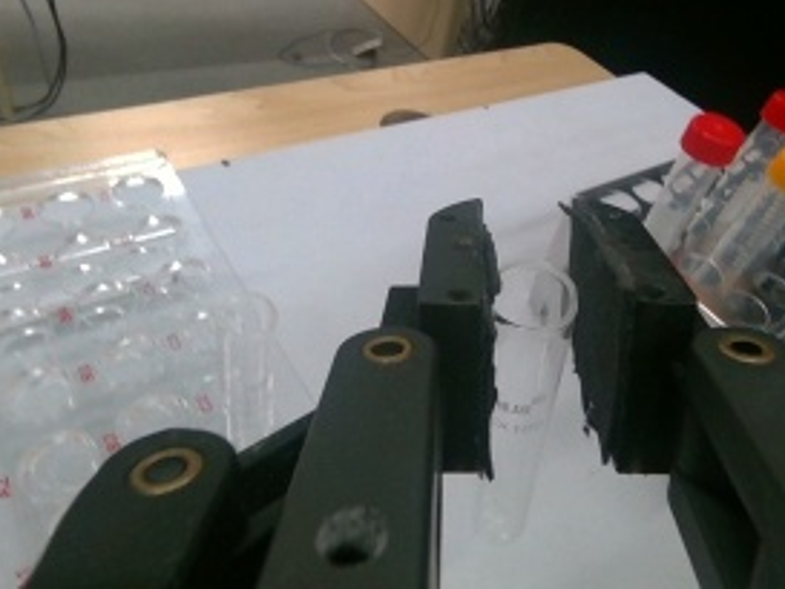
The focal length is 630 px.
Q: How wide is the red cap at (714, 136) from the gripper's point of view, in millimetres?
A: ~20 millimetres.
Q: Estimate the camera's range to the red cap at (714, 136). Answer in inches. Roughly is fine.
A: ~9 inches.
